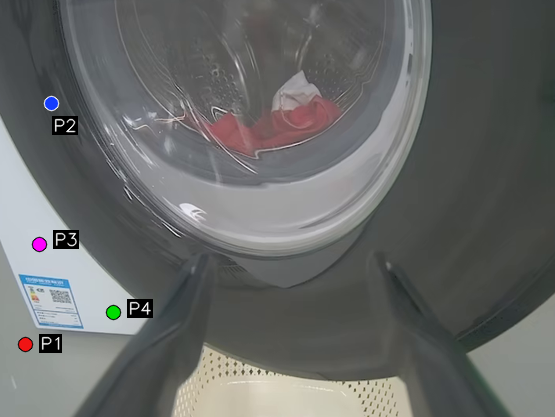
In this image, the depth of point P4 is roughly 570 mm.
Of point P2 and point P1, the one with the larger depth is point P1.
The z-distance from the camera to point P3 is 495 mm.
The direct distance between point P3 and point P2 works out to 219 mm.
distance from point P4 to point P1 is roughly 170 mm
